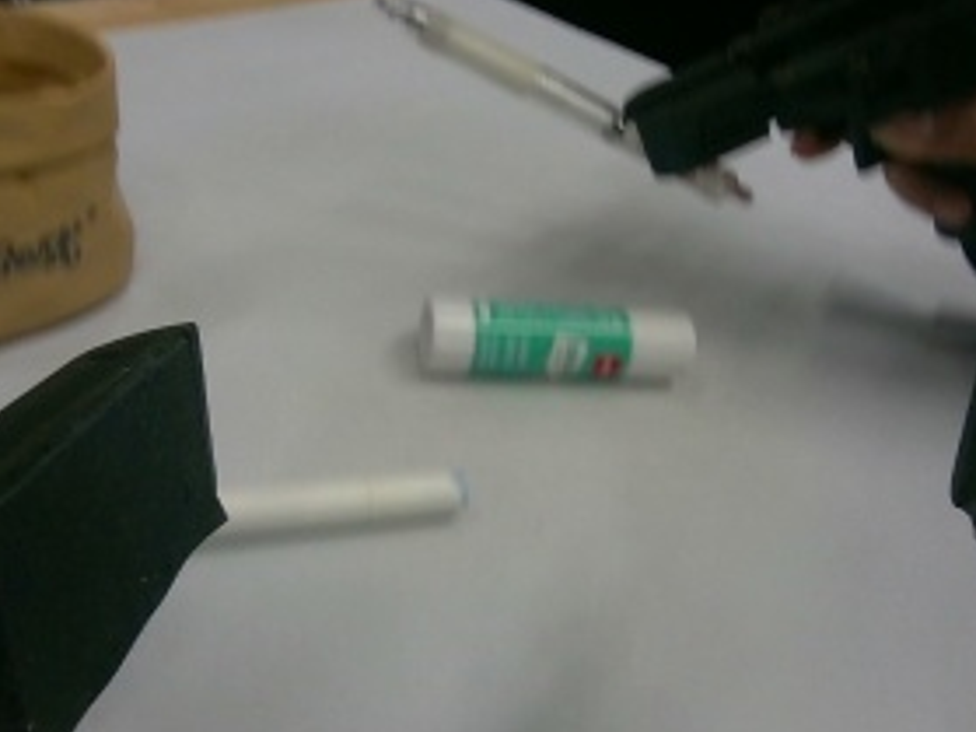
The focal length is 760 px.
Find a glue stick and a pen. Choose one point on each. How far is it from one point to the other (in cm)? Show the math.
Glue stick: pixel (488, 337), depth ≈ 25.1 cm
Pen: pixel (446, 36), depth ≈ 22.9 cm
Offset in the image plane ≈ 9.2 cm
Depth offset = 25.1 − 22.9 = 2.2 cm
Distance = √(offset in the image plane² + depth offset²) = √(9.2² + 2.2²) = 9.5 cm
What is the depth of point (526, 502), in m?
0.228
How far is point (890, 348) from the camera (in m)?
0.341
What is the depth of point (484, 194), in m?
0.367
